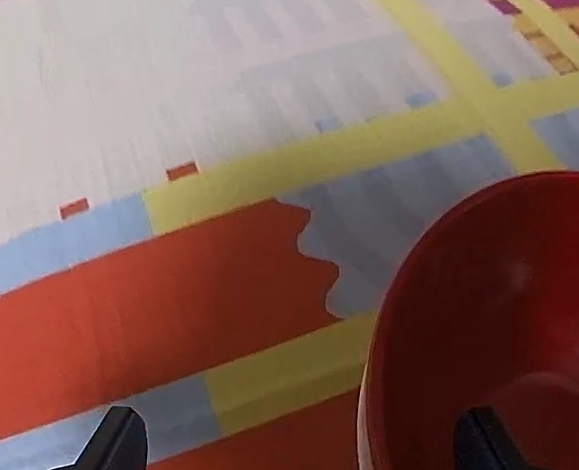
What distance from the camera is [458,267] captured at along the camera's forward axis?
129 mm

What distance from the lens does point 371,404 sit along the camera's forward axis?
3.82 inches

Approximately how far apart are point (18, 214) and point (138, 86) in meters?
0.087

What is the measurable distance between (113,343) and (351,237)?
9.7cm

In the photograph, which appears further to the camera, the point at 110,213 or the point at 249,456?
the point at 110,213

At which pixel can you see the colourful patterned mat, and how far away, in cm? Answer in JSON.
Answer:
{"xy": [144, 111], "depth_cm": 25.1}

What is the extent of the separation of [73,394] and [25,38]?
0.711ft

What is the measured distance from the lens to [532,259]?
140 mm

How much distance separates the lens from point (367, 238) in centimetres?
21.0

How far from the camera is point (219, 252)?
208 millimetres

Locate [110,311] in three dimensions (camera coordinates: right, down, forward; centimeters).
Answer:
(-6.6, 2.8, 19.5)

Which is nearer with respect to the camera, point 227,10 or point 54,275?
point 54,275

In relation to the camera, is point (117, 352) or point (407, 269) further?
point (117, 352)

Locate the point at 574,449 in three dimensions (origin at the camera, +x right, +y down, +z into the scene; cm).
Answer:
(8.5, 6.3, 14.0)

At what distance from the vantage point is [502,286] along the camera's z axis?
0.463 ft

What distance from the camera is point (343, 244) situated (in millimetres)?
209

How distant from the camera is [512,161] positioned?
0.757 feet

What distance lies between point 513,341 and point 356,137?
0.121 m
